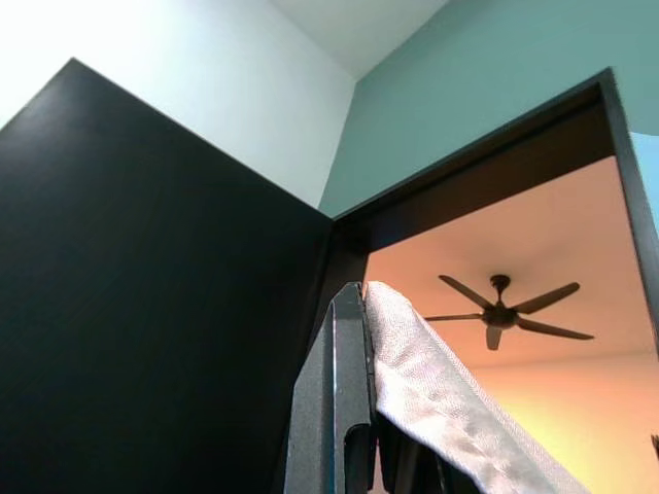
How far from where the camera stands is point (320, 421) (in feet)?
0.22

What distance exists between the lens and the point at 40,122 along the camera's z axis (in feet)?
2.72

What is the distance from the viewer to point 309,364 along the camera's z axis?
0.08 metres

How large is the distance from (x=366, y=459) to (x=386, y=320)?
0.093ft

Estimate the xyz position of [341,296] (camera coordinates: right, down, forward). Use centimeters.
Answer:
(0.3, 1.2, 9.4)

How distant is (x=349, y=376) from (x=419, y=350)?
14 mm

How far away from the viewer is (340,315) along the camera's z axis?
87 millimetres

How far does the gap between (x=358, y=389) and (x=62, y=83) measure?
3.425ft

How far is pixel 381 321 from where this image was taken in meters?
0.09

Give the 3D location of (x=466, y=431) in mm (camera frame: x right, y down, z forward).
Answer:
(21, 29, 65)

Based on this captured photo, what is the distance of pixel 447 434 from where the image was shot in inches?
2.50

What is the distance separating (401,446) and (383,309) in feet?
0.10

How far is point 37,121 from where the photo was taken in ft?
2.72

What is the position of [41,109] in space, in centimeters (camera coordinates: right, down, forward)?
(-58.1, -26.6, 84.1)

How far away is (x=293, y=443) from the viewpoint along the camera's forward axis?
0.226 ft

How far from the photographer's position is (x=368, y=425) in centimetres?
6.6
